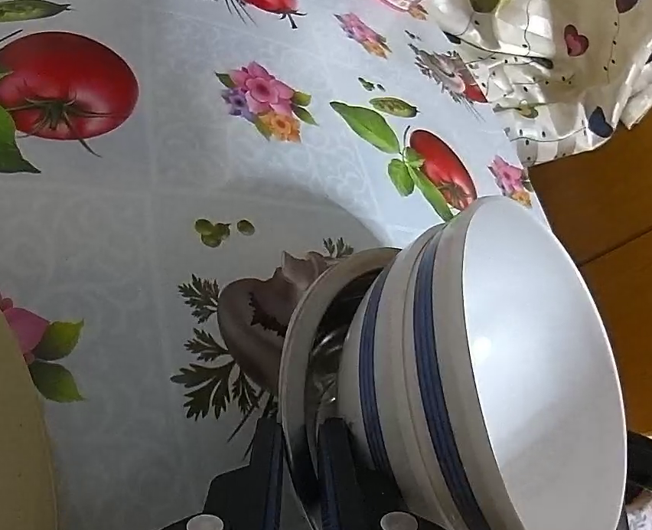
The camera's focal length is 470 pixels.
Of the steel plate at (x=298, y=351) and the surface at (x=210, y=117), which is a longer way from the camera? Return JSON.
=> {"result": "surface at (x=210, y=117)"}
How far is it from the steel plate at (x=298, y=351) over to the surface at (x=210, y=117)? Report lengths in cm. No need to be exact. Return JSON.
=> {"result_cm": 13}
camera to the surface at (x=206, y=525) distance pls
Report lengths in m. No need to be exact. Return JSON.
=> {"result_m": 0.07}
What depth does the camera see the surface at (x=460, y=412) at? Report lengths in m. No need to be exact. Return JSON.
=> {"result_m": 0.09}
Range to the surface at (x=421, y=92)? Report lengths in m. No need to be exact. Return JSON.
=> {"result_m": 0.36}
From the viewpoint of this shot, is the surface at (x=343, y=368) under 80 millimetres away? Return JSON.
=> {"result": false}
